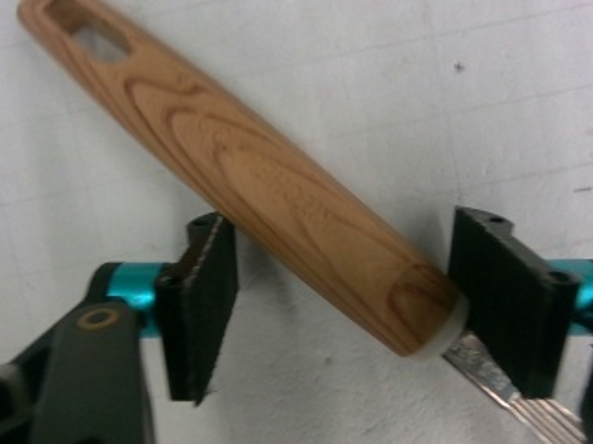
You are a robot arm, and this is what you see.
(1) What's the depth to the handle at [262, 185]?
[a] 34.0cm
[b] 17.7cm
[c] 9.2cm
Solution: c
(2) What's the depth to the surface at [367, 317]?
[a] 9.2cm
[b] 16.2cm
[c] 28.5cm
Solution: a
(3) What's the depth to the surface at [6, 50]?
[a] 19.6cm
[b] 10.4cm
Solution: b
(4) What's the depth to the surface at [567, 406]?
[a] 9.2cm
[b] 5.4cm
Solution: a
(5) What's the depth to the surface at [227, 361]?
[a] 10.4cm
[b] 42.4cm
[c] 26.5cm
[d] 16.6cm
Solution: a
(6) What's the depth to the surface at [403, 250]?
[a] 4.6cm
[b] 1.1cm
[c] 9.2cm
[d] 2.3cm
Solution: c
